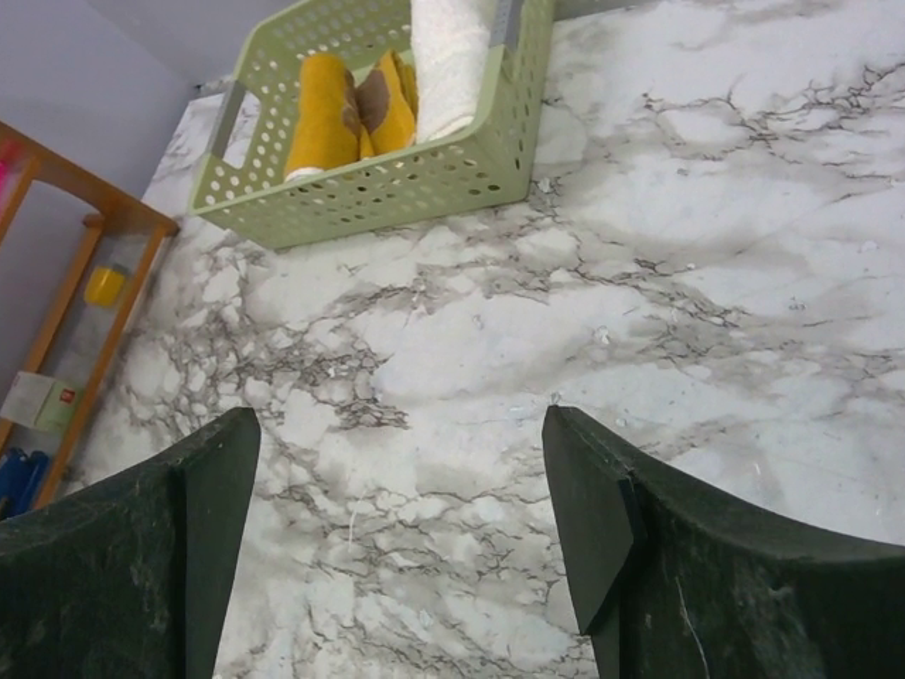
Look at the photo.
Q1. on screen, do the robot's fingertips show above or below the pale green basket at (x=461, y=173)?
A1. Below.

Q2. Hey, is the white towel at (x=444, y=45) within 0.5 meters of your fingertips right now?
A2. Yep.

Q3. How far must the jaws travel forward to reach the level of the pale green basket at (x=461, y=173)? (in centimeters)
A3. 25.5 centimeters.

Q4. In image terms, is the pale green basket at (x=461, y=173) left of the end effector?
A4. Nope.

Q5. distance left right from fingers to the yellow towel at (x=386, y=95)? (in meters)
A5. Left by 0.024 meters.

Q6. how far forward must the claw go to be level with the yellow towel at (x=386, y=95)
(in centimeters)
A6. 39.8 centimeters.

